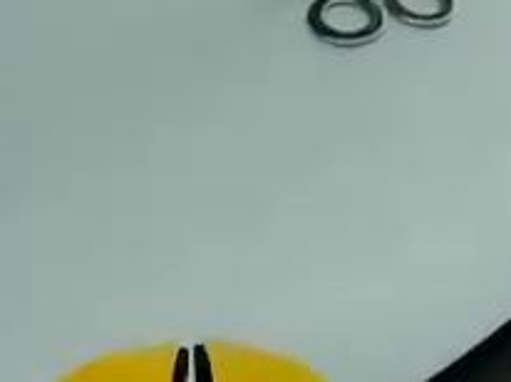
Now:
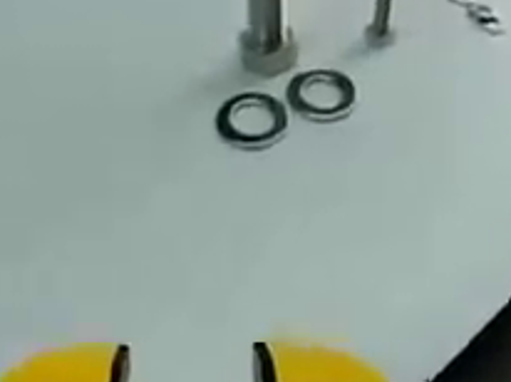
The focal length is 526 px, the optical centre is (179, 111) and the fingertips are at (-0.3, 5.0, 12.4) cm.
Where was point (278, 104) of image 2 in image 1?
[374, 4]
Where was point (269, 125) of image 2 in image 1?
[363, 24]
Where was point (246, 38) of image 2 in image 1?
out of view
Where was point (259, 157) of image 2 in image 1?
[352, 55]
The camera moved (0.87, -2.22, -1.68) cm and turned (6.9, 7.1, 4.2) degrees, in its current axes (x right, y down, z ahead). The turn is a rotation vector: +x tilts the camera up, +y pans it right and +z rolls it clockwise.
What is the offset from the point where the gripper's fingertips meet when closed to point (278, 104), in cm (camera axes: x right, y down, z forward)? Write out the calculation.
Same point in image 1: (374, 4)
Lens distortion: too large to triangulate
Depth ≈ 26.5 cm
Right of the camera = (x - centre x) × depth / focal length = (278 - 179) × 26.5 / 526 = 5.0 cm
Down from the camera = (y - centre y) × depth / focal length = (104 - 111) × 26.5 / 526 = -0.4 cm
Offset = (right, down, depth) - fingertips = (5.0, -0.4, 26.5) - (-0.3, 5.0, 12.4) = (5.3, -5.4, 14.1) cm
Is that point where the fingertips would close? no
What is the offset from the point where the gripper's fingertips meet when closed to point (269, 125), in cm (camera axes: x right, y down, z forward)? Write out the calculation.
Same point in image 1: (363, 24)
Lens distortion: too large to triangulate
Depth ≈ 25.6 cm
Right of the camera = (x - centre x) × depth / focal length = (269 - 179) × 25.6 / 526 = 4.4 cm
Down from the camera = (y - centre y) × depth / focal length = (125 - 111) × 25.6 / 526 = 0.7 cm
Offset = (right, down, depth) - fingertips = (4.4, 0.7, 25.6) - (-0.3, 5.0, 12.4) = (4.7, -4.3, 13.2) cm
Is that point where the fingertips would close? no
